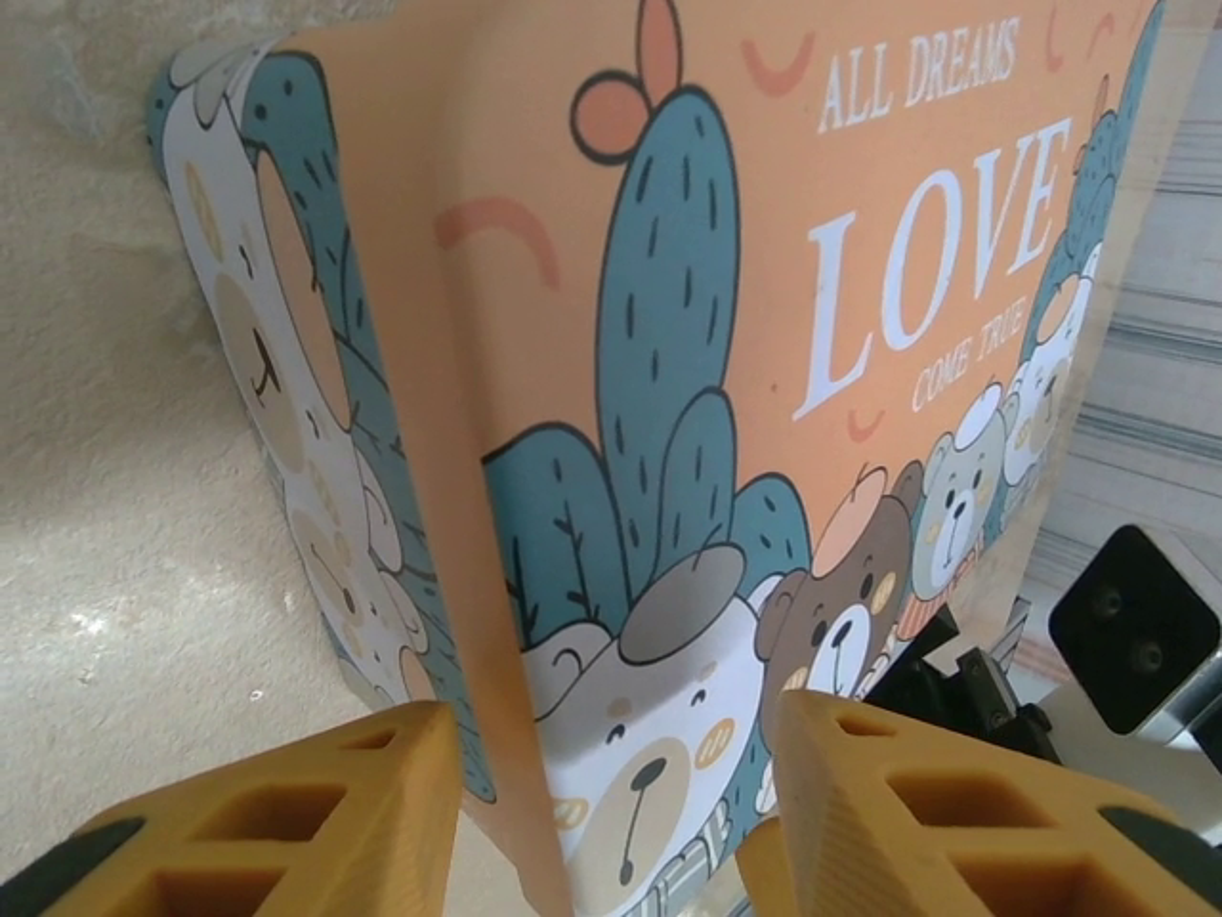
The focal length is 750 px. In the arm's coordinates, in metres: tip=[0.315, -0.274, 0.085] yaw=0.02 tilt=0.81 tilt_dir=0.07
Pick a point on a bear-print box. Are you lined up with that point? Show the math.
Bear-print box: pixel (652, 323)
Spot straight below the gripper: (609, 725)
Error right in the picture ≈ -0.001 m
Error up in the picture ≈ 0.052 m
Picture right, in the arm's axes = (cos(yaw), sin(yaw)) = (cos(0.02), sin(0.02)) = (1.000, 0.020)
Picture up, in the arm's axes = (-sin(yaw), cos(yaw)) = (-0.020, 1.000)
Move = error right * picture right + error up * picture up = -0.001 * (1.000, 0.020) + 0.052 * (-0.020, 1.000) = (-0.002, 0.052) m
Target = tip + move = (0.315, -0.274) + (-0.002, 0.052) = (0.313, -0.222) m
Length of the move = sqrt((-0.002)^2 + 0.052^2) = 0.052 m
Lined up (within 0.02 m)? 0.052 >= 0.02, so no
